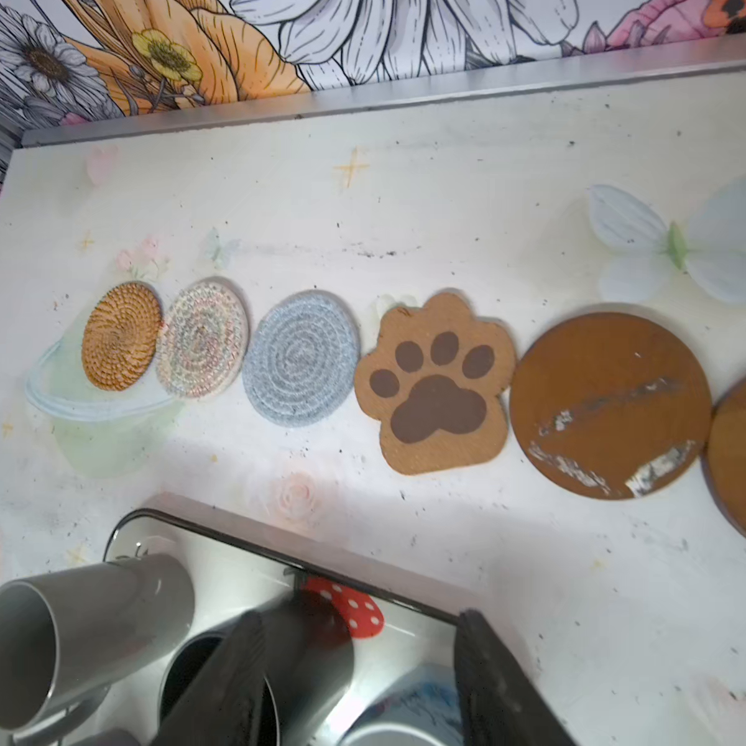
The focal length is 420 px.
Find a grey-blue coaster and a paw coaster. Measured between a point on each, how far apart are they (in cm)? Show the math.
Grey-blue coaster: at (302, 359), depth ≈ 34.7 cm
Paw coaster: at (430, 382), depth ≈ 30.5 cm
Difference in the image plane ≈ 10.1 cm
Depth difference = 34.7 - 30.5 = 4.2 cm
Total distance = √(difference in the image plane² + depth difference²) = √(10.1² + 4.2²) = 10.9 cm
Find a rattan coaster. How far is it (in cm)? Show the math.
Position in the image: (128, 317)
Opposite edges: (108, 390), (133, 282)
Size in the image = √((133 - 108)² + (390 - 282)²) = 111 px
Physical size ≈ 10.7 cm
Depth = focal length · physical size / size in the image = 420 · 10.7 / 111 = 40.5 cm
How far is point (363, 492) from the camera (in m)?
0.315
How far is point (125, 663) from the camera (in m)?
0.292
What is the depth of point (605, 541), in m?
0.256
